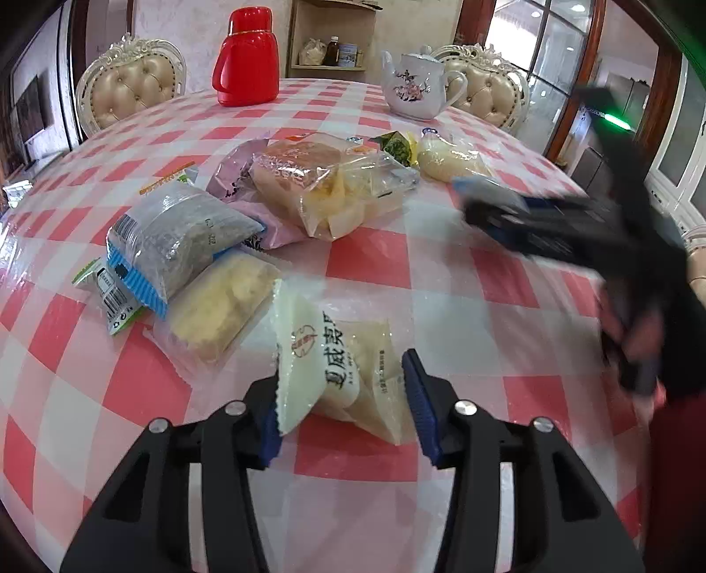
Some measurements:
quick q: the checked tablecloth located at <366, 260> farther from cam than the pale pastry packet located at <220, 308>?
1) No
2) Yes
2
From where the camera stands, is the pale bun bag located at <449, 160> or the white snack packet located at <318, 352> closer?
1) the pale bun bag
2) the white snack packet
2
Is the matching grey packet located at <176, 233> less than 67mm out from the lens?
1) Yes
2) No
2
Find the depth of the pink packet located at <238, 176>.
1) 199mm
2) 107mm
1
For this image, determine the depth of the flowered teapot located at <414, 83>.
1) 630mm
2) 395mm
2
